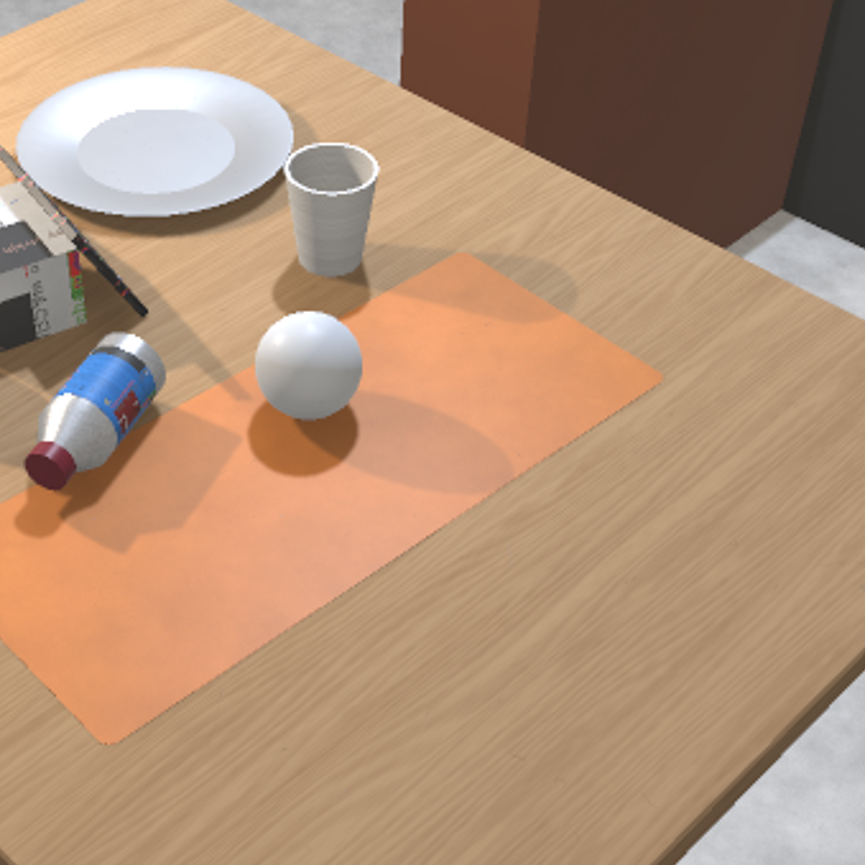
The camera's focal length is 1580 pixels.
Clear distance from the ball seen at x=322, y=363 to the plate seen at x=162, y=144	19.3 centimeters
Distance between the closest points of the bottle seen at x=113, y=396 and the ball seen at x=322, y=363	6.1 centimeters
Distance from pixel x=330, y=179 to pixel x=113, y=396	28.0 centimeters
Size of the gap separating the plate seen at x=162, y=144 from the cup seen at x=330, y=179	6.4 centimeters
